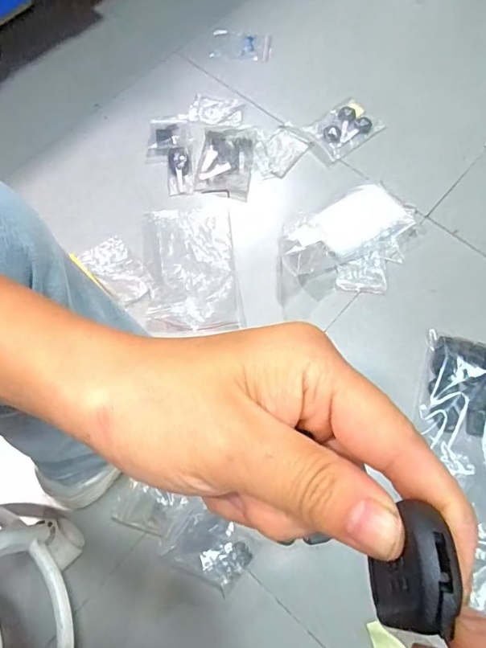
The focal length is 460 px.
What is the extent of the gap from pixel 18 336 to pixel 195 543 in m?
0.489

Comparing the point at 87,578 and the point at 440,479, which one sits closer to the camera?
the point at 440,479

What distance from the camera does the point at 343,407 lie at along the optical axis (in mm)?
126

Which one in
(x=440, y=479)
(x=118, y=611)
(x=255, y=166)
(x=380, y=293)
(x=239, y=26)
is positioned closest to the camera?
(x=440, y=479)

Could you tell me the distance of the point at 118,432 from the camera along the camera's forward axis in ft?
0.425

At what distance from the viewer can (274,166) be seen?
0.811m

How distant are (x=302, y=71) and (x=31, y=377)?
955 millimetres

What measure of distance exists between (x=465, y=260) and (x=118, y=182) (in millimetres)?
600

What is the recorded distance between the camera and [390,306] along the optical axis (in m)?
0.717

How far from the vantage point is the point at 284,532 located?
13.3cm

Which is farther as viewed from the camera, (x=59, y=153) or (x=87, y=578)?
(x=59, y=153)

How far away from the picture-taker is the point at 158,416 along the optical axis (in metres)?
0.128

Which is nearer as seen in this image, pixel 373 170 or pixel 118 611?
pixel 118 611

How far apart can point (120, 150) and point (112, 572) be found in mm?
675

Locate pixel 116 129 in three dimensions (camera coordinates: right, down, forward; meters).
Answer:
(-0.232, -0.355, 0.844)

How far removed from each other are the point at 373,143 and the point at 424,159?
0.309 feet

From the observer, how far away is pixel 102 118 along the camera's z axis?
86.4 cm

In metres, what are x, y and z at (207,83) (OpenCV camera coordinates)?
(-0.067, -0.462, 0.885)

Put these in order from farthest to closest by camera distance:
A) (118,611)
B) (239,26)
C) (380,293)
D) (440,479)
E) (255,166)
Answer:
(239,26) > (255,166) > (380,293) > (118,611) > (440,479)

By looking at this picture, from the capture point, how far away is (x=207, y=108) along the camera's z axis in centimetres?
86.5

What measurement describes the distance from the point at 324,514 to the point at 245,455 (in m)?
0.026

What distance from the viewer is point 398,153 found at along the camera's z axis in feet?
2.719

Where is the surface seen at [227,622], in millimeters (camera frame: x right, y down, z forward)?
(-19, 363, 561)
